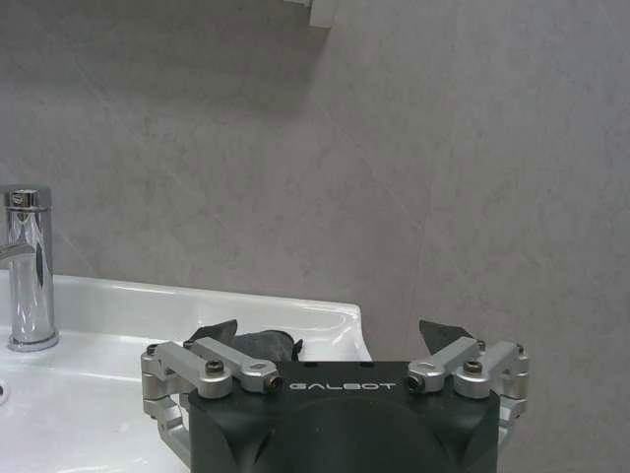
- From the camera, how far is the towel at (x=258, y=343)?
A. 663 mm
B. 1002 mm
C. 1514 mm
D. 439 mm
- D.
- How much distance lies between pixel (x=337, y=333) and the towel at (x=258, y=343), point to point?
A. 53 mm
B. 115 mm
- B.
- In the actual world, pixel (x=309, y=237) is how far from pixel (x=99, y=202)?
A. 281 mm
B. 138 mm
- A.
- Camera-to-pixel (x=99, y=202) range?
A. 873 mm
B. 505 mm
- B.
- Camera distance of pixel (x=337, y=333)?
A. 1049 mm
B. 242 mm
C. 504 mm
- C.
- What distance separates pixel (x=309, y=237) from the camera?
A. 749 mm
B. 532 mm
- B.
